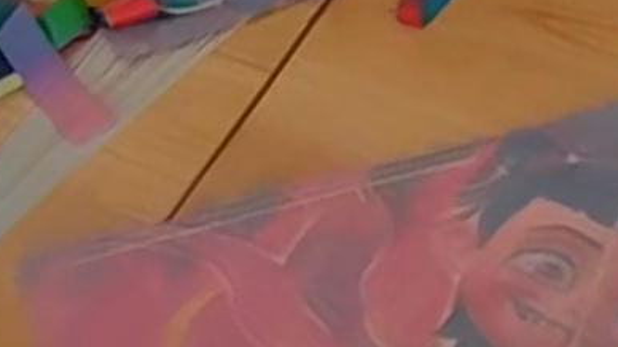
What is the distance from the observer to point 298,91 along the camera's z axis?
89.6 centimetres

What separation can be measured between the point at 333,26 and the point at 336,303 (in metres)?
0.272

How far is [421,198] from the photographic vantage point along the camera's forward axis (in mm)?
821

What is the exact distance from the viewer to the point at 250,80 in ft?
2.946

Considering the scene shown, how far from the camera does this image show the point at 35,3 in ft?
3.134

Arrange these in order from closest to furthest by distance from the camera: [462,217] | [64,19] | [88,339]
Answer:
[88,339]
[462,217]
[64,19]

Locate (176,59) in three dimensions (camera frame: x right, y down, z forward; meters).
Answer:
(-0.110, -0.095, 0.911)

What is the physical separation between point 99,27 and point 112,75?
0.050m

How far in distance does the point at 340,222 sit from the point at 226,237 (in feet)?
0.271

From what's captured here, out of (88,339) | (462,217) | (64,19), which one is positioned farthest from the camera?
(64,19)

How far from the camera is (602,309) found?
759mm

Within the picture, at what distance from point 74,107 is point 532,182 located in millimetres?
360

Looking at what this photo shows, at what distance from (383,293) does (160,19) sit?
32.2 cm

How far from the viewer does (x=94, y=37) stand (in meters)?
0.915

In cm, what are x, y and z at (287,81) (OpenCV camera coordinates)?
(-1.8, -7.4, 90.0)

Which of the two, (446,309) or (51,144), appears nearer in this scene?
(446,309)

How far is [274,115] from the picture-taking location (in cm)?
87.9

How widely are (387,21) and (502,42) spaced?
9.8 cm

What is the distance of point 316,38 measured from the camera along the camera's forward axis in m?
0.925

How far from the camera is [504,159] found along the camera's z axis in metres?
0.849

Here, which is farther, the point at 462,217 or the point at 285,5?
the point at 285,5

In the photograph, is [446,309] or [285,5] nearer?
[446,309]

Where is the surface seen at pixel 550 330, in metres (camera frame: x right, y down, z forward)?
(0.158, 0.104, 0.749)
